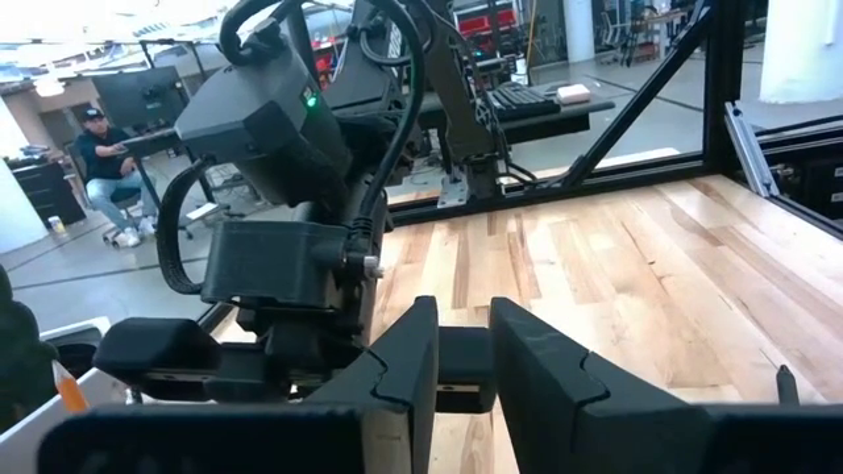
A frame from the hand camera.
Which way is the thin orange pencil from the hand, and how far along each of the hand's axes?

8.3 in left, then 4.1 in down, then 3.8 in forward

